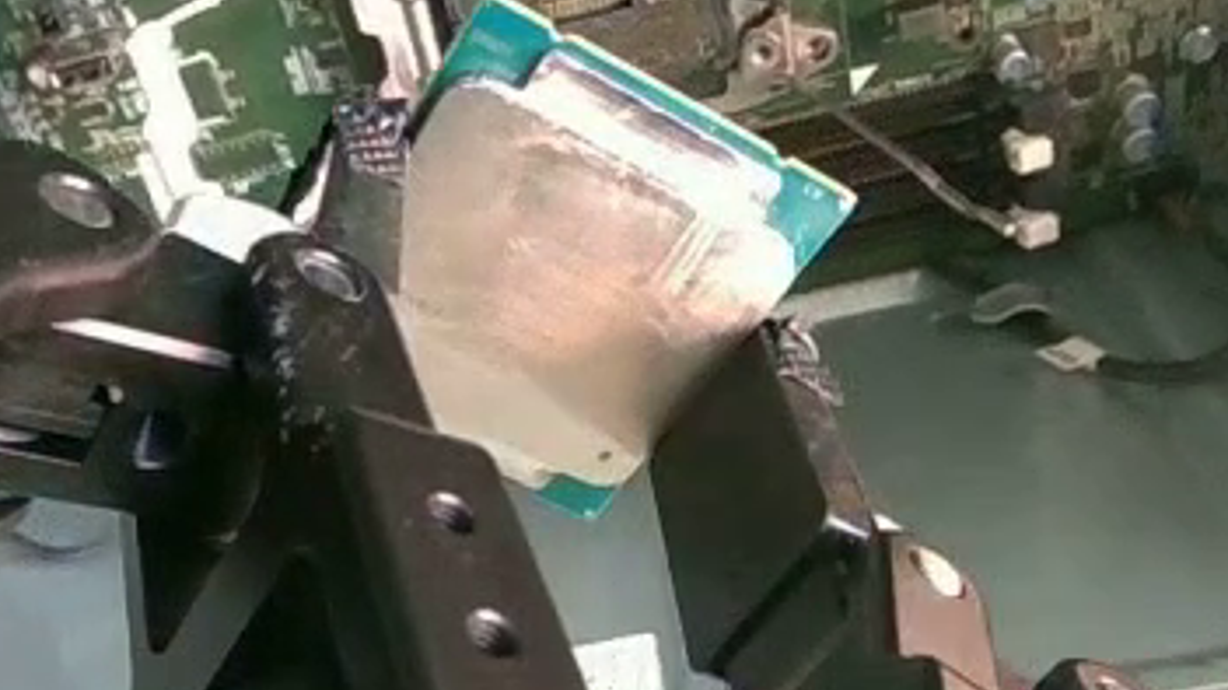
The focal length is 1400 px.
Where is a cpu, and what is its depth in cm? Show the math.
Position in the image: (596, 257)
Endpoints: (405, 173), (716, 354)
Size in pixels = √((716 − 405)² + (354 − 173)²) = 360 px
Actual size ≈ 3.9 cm
Distance from the camera = focal length × actual size ÷ size in pixels = 1400 × 3.9 ÷ 360 = 15.2 cm
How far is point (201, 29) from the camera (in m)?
0.308
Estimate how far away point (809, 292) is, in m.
0.344
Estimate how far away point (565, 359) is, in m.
0.152
